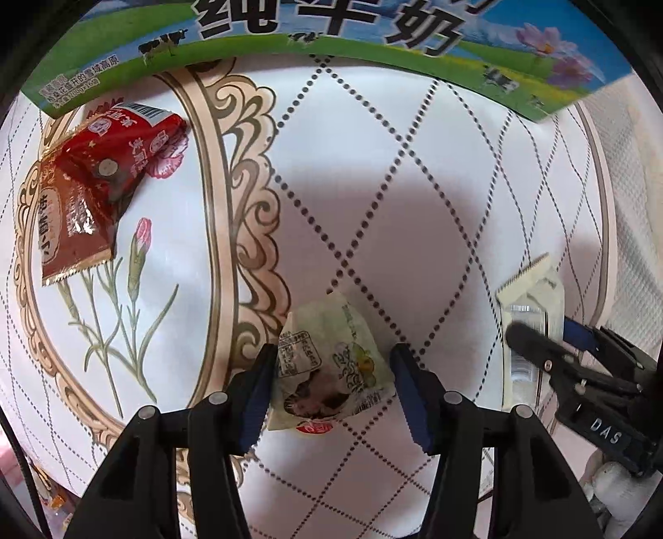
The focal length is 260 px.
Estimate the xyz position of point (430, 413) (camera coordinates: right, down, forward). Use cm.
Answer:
(3.1, 4.1, 6.3)

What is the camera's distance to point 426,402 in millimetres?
68

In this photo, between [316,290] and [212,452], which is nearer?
[212,452]

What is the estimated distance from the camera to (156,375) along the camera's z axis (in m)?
0.103

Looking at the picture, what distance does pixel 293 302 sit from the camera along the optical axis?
111 mm

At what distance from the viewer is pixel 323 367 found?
0.316 feet

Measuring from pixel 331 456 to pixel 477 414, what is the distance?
0.097 meters

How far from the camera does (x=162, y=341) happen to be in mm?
103

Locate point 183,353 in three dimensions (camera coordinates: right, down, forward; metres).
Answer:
(-0.066, 0.037, 0.105)

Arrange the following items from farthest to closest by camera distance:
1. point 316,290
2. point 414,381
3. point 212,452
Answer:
point 316,290 > point 414,381 > point 212,452

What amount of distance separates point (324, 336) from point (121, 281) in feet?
0.334

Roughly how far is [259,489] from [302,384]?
93 millimetres

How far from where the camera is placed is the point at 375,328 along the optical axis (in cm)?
11.8

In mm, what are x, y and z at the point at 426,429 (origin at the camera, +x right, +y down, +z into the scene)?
(29, 44, 59)

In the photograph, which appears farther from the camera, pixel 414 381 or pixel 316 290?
pixel 316 290

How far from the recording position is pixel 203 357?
107mm

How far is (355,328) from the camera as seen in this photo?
0.338ft

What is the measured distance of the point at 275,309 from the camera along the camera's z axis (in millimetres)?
110

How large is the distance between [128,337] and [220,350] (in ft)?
0.171

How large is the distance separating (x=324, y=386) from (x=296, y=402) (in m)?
0.014

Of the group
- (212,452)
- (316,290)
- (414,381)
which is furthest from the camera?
(316,290)

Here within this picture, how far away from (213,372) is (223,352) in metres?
0.012
